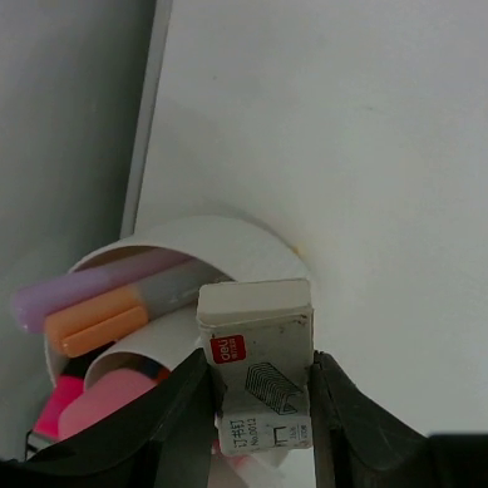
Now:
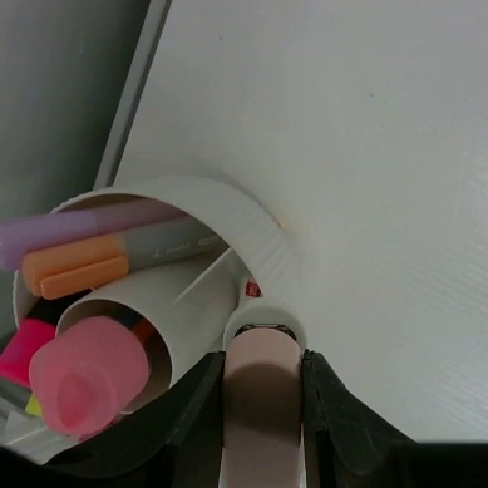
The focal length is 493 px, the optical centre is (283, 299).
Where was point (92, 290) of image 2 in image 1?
[115, 342]
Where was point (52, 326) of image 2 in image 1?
[81, 382]
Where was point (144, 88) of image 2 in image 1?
[150, 137]
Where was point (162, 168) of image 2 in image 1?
[177, 211]
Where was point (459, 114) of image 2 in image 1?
[464, 113]
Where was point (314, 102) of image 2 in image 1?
[313, 124]
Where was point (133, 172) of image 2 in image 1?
[148, 220]
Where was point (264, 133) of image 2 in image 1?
[269, 163]
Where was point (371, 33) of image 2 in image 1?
[360, 46]
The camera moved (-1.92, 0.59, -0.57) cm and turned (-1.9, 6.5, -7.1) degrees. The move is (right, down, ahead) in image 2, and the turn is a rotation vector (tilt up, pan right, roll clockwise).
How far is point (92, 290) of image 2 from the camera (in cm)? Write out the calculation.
Match in image 1: (115, 342)
Lens distortion: small
With the camera's turn undone = (115, 342) rotated by (1.9, -6.5, 7.1) degrees = (47, 302)
Parallax in x = 47 - 92 = -45 px
Pixels from centre = 47 - 283 = -236 px
Depth = (focal length * move right - pixels from centre * move ahead) / parallax = (493 * (-1.92) - (-236) * (-0.57)) / (-45) = (-946.56 - 134.52) / (-45) = -1081.08 / (-45) = 24.0 cm
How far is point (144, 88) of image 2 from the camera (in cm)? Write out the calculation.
Match in image 1: (150, 137)
Lens distortion: small
With the camera's turn undone = (150, 137) rotated by (1.9, -6.5, 7.1) degrees = (109, 93)
Parallax in x = 109 - 144 = -35 px
Pixels from centre = 109 - 283 = -174 px
Depth = (focal length * move right - pixels from centre * move ahead) / parallax = (493 * (-1.92) - (-174) * (-0.57)) / (-35) = (-946.56 - 99.18) / (-35) = -1045.74 / (-35) = 29.9 cm
